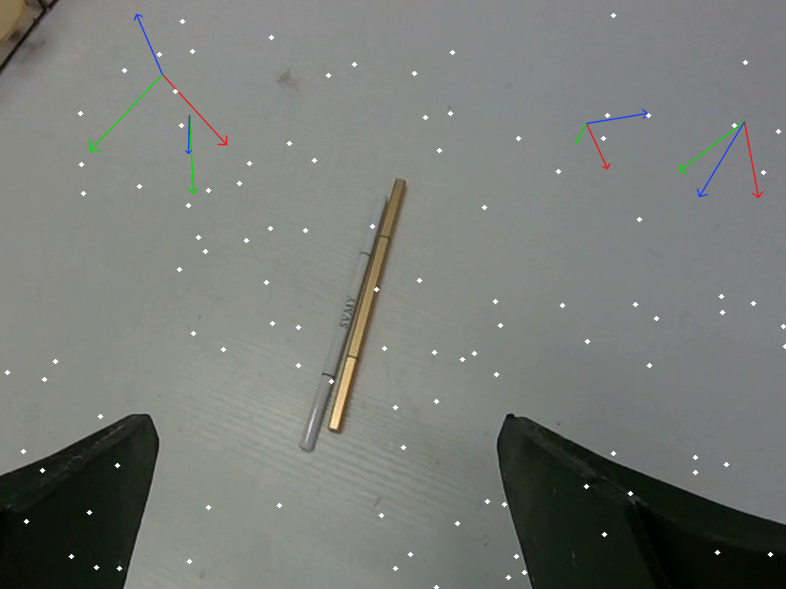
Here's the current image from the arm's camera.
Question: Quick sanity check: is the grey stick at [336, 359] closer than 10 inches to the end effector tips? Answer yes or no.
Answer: Yes

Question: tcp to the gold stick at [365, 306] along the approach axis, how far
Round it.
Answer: 5 inches

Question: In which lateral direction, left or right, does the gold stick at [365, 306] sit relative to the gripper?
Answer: Right

